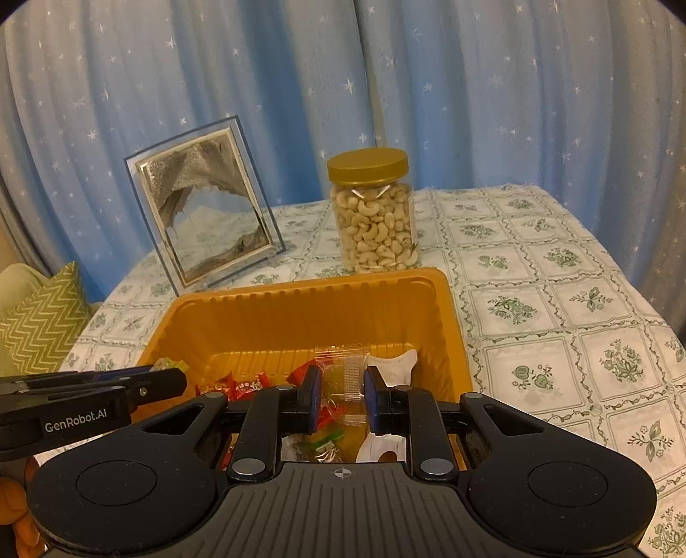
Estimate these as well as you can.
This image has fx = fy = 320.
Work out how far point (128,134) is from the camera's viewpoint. approx. 24 inches
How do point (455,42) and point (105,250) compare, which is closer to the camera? point (455,42)
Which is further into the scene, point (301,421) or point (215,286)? point (215,286)
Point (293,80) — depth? approx. 22 inches
